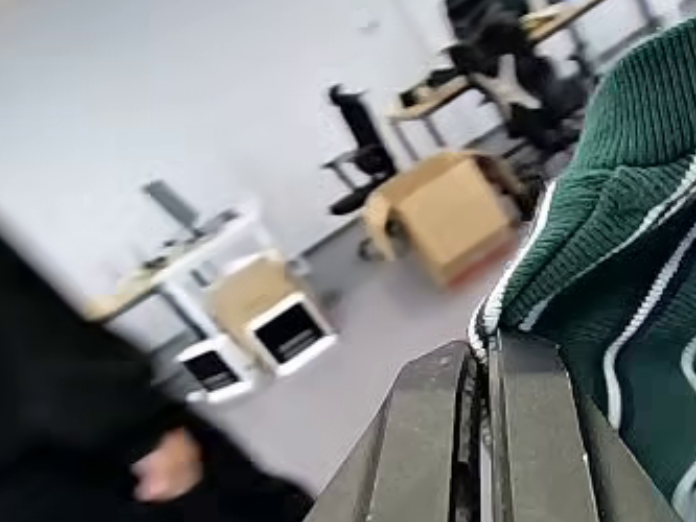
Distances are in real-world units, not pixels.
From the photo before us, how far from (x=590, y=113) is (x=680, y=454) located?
2.42 inches

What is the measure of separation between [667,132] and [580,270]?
22 millimetres

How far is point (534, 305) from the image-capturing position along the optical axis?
0.297 ft

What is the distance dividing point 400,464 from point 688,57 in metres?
0.067

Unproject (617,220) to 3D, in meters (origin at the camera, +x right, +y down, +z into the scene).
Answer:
(0.038, -0.006, 0.087)

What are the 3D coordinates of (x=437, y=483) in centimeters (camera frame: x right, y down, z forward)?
(0.9, 2.3, 6.4)

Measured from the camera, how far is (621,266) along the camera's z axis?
0.296 feet

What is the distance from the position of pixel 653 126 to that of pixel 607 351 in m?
0.035

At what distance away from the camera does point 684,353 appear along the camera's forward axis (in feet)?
0.323

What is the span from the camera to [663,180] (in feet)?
0.282

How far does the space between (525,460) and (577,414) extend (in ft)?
0.033

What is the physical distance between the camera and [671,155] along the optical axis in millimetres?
86

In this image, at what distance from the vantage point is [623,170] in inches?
3.42

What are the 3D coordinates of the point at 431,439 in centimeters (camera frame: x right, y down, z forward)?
(0.9, 2.0, 7.0)

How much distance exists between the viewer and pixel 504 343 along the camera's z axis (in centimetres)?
8.0

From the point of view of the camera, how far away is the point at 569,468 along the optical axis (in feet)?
0.203

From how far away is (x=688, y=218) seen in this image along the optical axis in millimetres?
88
